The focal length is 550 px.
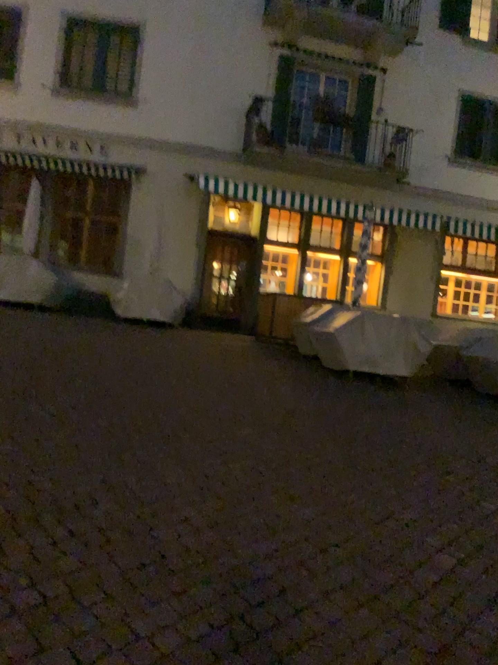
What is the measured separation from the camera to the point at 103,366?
4.96m

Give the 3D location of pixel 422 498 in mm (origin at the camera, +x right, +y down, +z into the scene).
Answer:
(1049, 1041, 3316)

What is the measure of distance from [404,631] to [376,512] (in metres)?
1.05

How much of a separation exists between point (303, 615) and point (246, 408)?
9.19 ft

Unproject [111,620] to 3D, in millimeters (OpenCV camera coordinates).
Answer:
(-450, 973, 1820)

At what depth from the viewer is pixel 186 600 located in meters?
2.01

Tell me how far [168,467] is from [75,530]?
867 millimetres

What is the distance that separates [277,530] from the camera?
2.68m

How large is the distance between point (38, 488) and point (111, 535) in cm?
57

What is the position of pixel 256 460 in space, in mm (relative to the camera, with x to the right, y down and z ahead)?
(57, 881, 3619)

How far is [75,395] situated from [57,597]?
2280mm

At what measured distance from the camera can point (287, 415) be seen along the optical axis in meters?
4.83

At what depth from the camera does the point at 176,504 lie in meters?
2.79

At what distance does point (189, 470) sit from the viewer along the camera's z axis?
3.24 meters

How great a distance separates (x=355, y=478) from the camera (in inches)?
140

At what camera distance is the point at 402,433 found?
479 centimetres

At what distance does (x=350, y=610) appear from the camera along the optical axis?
2.08 metres
